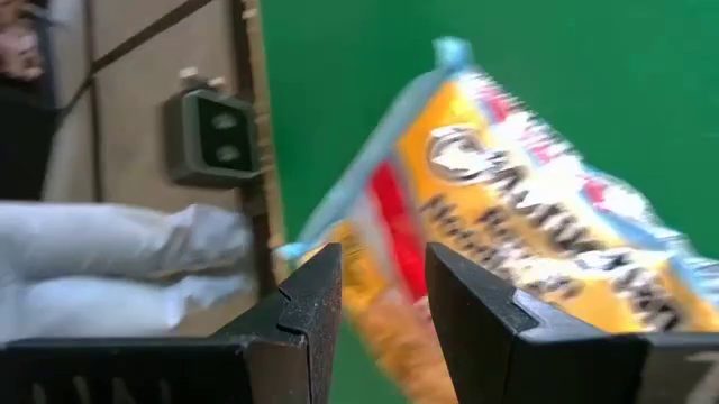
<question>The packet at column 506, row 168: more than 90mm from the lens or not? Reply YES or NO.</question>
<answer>YES.</answer>
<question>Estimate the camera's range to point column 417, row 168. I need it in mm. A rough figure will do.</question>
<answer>133mm.</answer>
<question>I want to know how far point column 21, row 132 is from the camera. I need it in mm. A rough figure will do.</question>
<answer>1921mm.</answer>
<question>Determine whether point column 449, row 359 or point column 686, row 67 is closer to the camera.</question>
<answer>Point column 449, row 359.</answer>
